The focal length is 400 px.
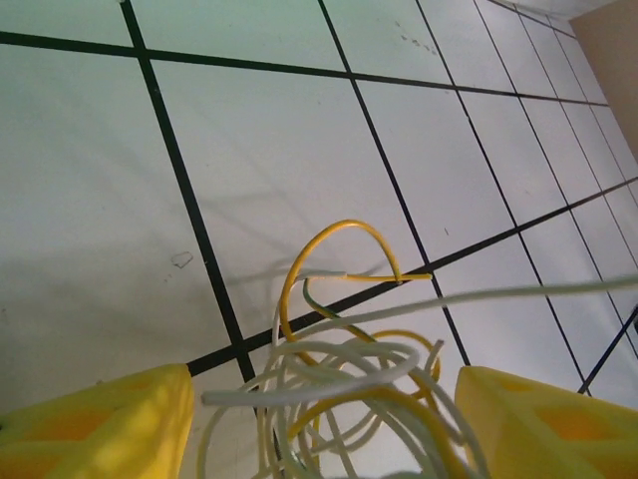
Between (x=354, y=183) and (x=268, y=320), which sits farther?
(x=354, y=183)

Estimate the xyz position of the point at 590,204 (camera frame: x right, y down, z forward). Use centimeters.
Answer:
(24.0, -3.3, 34.3)

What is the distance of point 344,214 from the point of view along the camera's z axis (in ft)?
0.52

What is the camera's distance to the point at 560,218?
0.29 metres

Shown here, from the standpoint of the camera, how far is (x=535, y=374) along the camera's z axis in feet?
0.67

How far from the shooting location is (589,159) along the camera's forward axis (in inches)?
15.20

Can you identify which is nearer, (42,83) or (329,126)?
(42,83)

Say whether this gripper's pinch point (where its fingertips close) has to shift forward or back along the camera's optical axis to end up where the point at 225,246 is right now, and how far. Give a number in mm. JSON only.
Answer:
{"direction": "forward", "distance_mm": 30}

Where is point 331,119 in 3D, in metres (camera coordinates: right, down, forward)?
(0.006, -0.054, 0.173)

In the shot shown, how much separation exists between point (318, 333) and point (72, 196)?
83mm

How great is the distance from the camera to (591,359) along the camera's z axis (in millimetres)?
248

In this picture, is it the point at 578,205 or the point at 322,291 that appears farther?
the point at 578,205

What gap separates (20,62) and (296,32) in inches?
4.39

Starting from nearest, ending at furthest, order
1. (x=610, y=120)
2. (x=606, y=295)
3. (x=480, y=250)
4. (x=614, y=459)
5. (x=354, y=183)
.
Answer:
(x=614, y=459)
(x=354, y=183)
(x=480, y=250)
(x=606, y=295)
(x=610, y=120)

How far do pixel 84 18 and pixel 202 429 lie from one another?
126 mm

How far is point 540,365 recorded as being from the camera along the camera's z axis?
0.21m

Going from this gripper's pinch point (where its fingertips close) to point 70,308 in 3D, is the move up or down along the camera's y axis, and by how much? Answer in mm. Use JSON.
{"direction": "up", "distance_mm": 18}

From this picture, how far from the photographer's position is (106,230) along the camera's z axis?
10.5 cm

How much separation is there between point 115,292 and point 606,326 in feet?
1.04

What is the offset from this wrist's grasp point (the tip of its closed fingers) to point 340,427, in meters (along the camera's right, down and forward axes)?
(0.006, 0.026, 0.034)

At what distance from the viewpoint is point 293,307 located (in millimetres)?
131

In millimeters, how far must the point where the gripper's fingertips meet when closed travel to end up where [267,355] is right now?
32

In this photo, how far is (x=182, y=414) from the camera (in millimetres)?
90

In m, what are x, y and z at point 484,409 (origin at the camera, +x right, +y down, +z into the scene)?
(0.035, 0.035, 0.081)

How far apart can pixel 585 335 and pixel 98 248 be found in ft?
0.93

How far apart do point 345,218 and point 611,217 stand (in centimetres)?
33.8

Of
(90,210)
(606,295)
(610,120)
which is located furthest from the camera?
(610,120)
